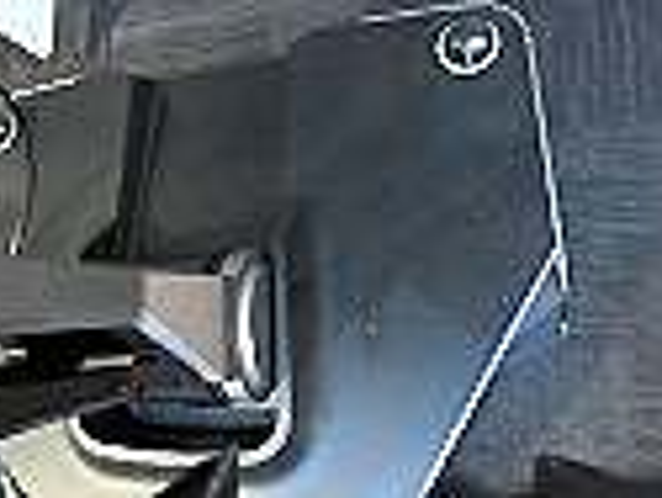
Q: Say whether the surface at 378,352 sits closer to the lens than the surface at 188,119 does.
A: Yep.
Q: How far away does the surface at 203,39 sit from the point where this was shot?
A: 31.7 in or so.
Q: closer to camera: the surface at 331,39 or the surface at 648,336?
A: The nearer one is the surface at 331,39.
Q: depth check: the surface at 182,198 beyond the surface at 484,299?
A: Yep.
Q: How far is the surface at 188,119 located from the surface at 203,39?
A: The distance is about 14.0 in.
